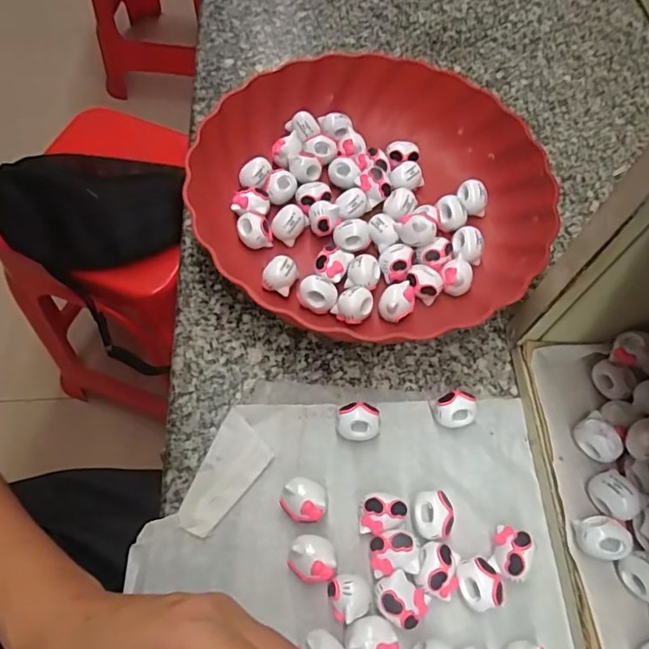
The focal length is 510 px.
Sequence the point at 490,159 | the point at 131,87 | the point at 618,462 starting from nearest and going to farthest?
the point at 618,462 → the point at 490,159 → the point at 131,87

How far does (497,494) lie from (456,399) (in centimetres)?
6.0

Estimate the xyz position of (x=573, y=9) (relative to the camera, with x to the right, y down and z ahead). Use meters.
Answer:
(0.258, -0.327, 0.545)

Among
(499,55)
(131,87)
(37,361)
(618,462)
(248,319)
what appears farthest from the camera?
(131,87)

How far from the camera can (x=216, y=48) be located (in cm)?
48.6

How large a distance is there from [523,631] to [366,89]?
390mm

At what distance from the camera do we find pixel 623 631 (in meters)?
0.25

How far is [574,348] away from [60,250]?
619 millimetres

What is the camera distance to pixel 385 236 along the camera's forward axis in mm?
359

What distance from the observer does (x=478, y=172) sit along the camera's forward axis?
0.41m

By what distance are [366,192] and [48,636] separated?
317mm

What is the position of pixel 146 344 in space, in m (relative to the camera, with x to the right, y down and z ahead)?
(-0.270, 0.031, 0.770)

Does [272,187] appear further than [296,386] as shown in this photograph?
Yes

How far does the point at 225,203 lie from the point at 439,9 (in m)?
0.34

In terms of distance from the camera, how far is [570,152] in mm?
439

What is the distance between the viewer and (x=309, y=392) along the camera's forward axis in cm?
32.0

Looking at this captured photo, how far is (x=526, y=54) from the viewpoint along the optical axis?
0.50m

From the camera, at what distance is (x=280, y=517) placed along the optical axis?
0.28m

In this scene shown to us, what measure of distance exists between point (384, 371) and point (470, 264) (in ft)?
0.32

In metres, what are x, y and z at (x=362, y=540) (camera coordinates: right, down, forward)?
(0.021, 0.119, 0.275)

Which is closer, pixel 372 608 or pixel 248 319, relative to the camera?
pixel 372 608

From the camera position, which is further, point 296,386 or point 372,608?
point 296,386

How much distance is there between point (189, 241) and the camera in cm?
37.3
